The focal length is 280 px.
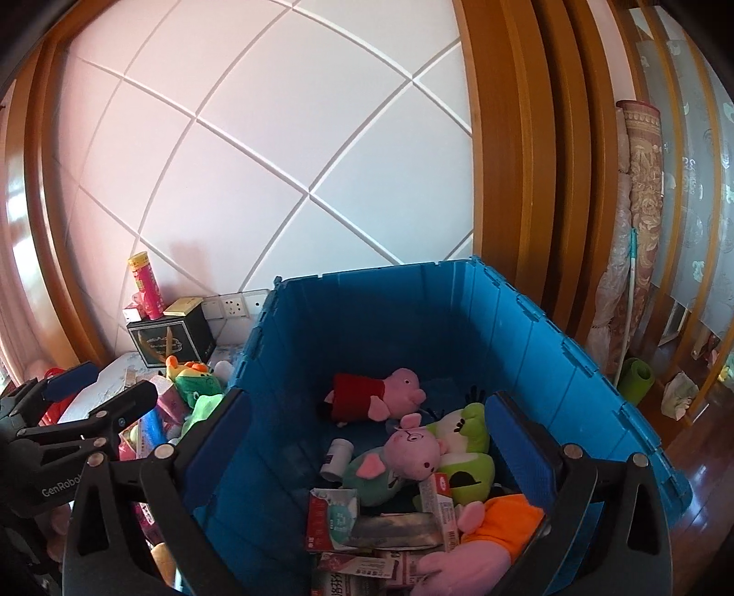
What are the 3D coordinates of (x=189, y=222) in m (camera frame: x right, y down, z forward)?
(-0.518, -0.259, 0.681)

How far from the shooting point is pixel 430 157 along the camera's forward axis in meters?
0.652

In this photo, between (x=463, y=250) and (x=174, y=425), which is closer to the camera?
(x=174, y=425)

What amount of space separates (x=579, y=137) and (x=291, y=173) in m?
0.777

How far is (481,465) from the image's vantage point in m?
0.341

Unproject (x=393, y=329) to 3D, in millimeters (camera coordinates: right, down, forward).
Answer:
(58, 41, 589)

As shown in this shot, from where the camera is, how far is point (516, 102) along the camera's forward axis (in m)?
0.474

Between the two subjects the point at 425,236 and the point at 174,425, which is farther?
the point at 425,236

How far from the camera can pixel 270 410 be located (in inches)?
12.58

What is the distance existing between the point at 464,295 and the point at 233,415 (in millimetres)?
533

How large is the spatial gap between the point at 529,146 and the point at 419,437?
2.198 feet

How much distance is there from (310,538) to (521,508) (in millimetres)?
268

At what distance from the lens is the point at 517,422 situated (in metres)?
0.084

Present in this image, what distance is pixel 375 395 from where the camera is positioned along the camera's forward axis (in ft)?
1.757

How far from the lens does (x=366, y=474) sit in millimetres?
360

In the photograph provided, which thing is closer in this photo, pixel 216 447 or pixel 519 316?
pixel 216 447

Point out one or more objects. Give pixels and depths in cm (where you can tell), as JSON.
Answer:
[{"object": "white bottle", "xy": [337, 459], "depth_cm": 45.0}, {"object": "orange-dressed pig", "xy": [500, 523], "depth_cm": 21.7}, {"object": "green roll", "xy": [636, 381]}]

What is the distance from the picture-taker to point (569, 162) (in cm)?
51.5
